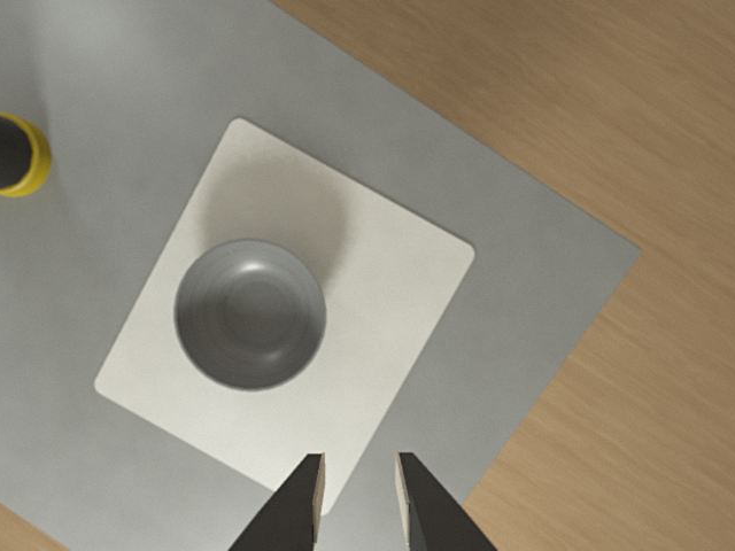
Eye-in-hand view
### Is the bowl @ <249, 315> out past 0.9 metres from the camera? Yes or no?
No

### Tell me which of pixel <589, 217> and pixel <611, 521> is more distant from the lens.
pixel <611, 521>

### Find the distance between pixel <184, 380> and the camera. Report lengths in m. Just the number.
0.487

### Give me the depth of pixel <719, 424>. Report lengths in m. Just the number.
1.311

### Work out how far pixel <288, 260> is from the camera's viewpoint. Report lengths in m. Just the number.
0.451

